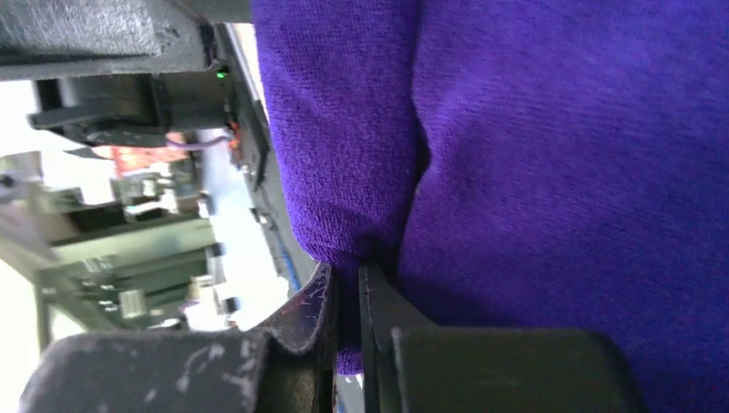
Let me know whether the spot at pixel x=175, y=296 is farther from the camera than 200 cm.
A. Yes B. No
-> A
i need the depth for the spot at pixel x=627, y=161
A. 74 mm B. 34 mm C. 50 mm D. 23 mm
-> A
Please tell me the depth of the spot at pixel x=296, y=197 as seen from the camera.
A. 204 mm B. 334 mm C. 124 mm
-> C
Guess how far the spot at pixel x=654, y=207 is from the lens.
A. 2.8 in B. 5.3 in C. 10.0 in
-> A
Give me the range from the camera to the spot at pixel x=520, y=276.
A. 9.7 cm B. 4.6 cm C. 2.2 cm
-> A
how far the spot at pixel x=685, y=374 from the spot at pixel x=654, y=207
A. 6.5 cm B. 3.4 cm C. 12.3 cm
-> B
